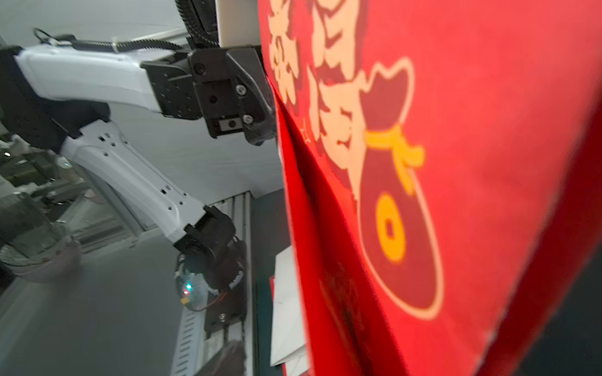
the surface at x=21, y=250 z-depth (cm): 73.8
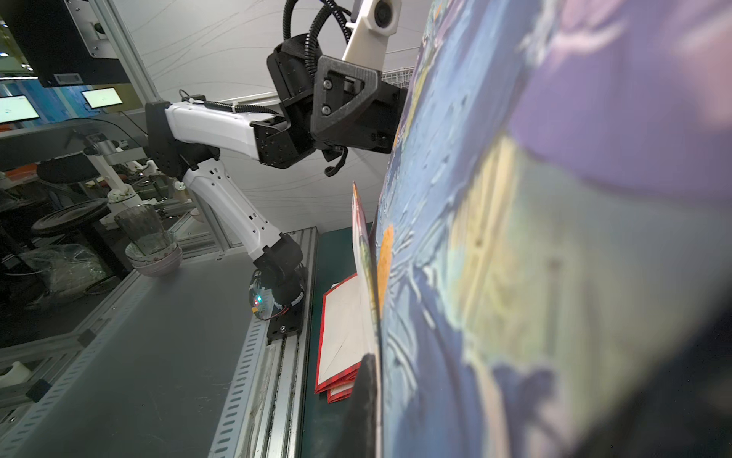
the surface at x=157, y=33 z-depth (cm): 60.2
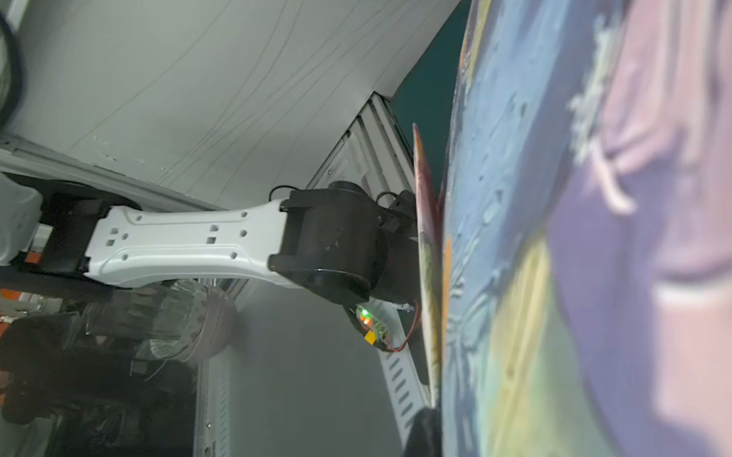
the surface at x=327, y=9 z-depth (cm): 55.3
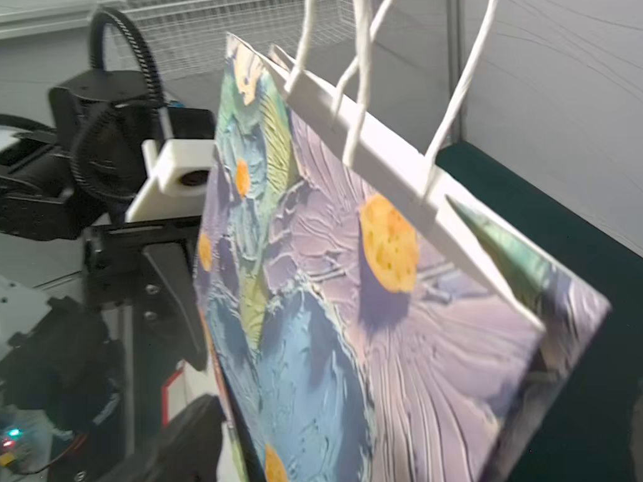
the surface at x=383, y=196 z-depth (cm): 11.3
